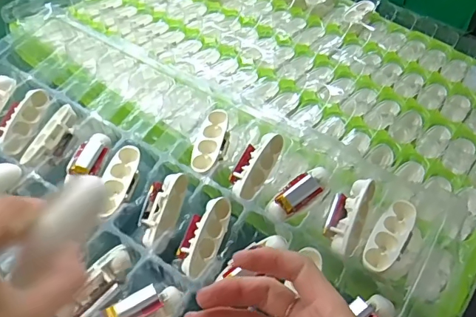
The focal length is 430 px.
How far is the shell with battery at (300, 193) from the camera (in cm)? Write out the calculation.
Endpoints: (269, 218), (327, 171)
Actual size ~ 5.9 cm
Size in the image = sqrt((327 - 269)**2 + (218 - 171)**2) = 75 px
Distance = focal length * actual size / size in the image = 430 * 5.9 / 75 = 33.8 cm
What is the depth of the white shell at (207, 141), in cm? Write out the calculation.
Endpoints: (223, 110), (197, 172)
Actual size ~ 5.9 cm
Size in the image = sqrt((223 - 197)**2 + (172 - 110)**2) = 67 px
Distance = focal length * actual size / size in the image = 430 * 5.9 / 67 = 37.9 cm
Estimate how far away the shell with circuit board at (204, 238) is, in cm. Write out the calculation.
Endpoints: (222, 196), (187, 276)
Actual size ~ 6.8 cm
Size in the image = sqrt((222 - 187)**2 + (276 - 196)**2) = 87 px
Distance = focal length * actual size / size in the image = 430 * 6.8 / 87 = 33.6 cm
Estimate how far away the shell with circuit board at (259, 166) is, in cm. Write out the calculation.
Endpoints: (274, 133), (237, 196)
Actual size ~ 6.2 cm
Size in the image = sqrt((274 - 237)**2 + (196 - 133)**2) = 73 px
Distance = focal length * actual size / size in the image = 430 * 6.2 / 73 = 36.5 cm
